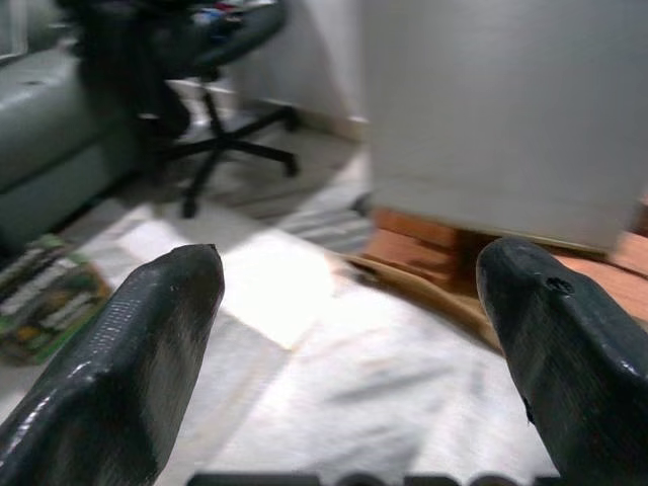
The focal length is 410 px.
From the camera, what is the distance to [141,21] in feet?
2.930

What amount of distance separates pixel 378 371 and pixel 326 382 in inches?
4.13

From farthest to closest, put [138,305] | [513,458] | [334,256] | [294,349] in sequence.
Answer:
[334,256] > [294,349] > [513,458] > [138,305]

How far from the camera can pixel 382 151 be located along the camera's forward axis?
84.0 cm

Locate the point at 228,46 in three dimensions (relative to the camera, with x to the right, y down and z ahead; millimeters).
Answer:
(-244, -495, 1017)

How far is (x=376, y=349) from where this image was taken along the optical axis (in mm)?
848

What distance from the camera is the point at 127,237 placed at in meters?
1.275

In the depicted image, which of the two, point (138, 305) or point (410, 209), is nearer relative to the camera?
point (138, 305)

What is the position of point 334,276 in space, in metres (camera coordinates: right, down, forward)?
(0.021, 0.080, 1.006)

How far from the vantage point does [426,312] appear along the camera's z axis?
2.919 ft

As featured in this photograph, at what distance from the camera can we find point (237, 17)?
1.041 meters

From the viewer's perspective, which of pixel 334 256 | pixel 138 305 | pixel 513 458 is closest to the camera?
pixel 138 305

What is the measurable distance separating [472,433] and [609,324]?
744 mm

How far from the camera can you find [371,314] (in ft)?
2.984

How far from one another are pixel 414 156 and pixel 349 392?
0.480 metres

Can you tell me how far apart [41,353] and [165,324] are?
1.128m

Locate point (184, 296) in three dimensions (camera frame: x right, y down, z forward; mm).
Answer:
(-26, 10, 76)

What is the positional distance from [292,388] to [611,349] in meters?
0.812

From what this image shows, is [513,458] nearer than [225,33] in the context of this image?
Yes

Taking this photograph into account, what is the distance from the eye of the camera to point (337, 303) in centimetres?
94.8

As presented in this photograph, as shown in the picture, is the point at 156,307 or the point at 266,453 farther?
the point at 266,453

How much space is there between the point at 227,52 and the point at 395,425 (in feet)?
3.060

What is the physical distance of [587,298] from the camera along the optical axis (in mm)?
69
